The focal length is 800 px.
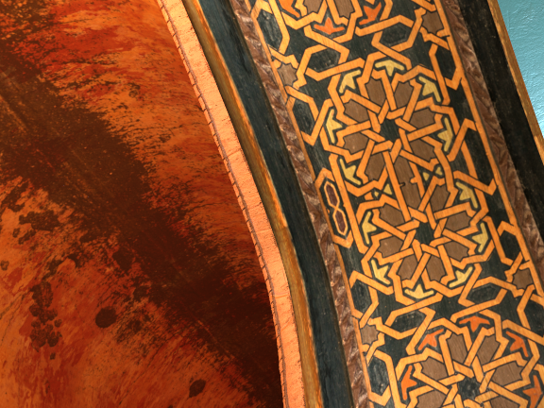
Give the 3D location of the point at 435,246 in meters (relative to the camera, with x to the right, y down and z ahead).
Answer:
(0.63, 0.17, 3.11)

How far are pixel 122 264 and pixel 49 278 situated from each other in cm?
50

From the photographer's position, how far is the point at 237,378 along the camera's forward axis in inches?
279

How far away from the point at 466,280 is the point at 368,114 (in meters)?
0.79

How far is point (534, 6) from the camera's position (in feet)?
12.8

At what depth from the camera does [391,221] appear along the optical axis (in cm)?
321

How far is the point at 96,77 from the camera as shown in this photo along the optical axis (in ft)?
16.6

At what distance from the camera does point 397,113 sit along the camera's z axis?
10.6 feet

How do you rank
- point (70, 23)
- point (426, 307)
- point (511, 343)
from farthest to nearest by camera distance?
point (70, 23) → point (426, 307) → point (511, 343)

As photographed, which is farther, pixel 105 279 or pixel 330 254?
pixel 105 279

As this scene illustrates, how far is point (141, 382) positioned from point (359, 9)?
392 cm

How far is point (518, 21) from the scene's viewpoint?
3.95 meters

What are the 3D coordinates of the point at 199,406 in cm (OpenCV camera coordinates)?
(-51, 161, 686)

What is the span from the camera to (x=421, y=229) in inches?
124

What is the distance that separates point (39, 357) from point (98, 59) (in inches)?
73.8

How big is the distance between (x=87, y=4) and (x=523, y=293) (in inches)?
115

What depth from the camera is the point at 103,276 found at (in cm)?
585

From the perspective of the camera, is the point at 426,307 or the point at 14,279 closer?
the point at 426,307

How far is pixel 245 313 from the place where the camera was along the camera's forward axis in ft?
22.0

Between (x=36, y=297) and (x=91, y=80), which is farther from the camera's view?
(x=36, y=297)

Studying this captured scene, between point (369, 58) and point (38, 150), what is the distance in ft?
8.58

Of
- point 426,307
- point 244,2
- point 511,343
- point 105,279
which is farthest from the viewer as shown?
point 105,279

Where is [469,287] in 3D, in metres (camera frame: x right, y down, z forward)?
(0.73, 0.32, 2.95)
